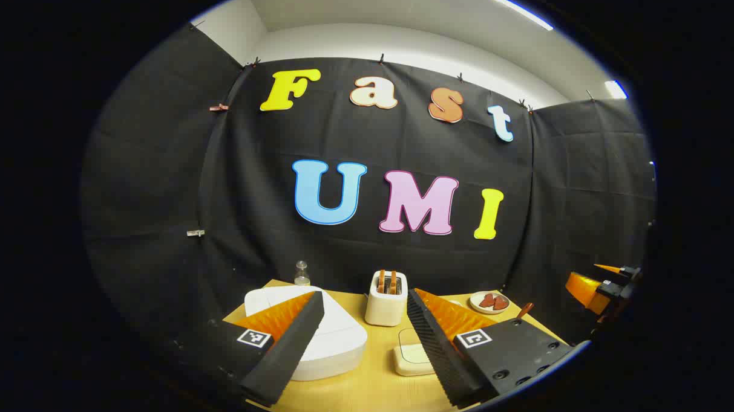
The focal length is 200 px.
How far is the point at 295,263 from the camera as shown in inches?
32.23

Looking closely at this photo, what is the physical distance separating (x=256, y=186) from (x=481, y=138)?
1.165m

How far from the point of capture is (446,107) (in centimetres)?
82.6

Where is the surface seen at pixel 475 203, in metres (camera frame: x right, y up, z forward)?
(0.537, 0.014, 0.854)

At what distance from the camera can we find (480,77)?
837mm

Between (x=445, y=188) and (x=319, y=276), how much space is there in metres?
0.752

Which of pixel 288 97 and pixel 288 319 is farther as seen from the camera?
pixel 288 97

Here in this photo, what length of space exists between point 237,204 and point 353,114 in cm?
74.5

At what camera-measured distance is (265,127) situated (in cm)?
80.4

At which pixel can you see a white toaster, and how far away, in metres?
[386,298], 0.531 metres

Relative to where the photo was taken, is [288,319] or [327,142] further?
[327,142]

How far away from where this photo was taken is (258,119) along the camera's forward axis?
0.796 meters

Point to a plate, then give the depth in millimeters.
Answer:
(489,302), 634 millimeters

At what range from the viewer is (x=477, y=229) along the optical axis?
852mm

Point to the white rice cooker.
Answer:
(332, 346)

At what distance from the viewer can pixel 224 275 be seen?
2.449 feet

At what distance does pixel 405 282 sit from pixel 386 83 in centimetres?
105.6

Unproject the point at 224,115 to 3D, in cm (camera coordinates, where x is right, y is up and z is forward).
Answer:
(-77.5, 56.2, 73.0)

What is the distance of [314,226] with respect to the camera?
2.724 ft
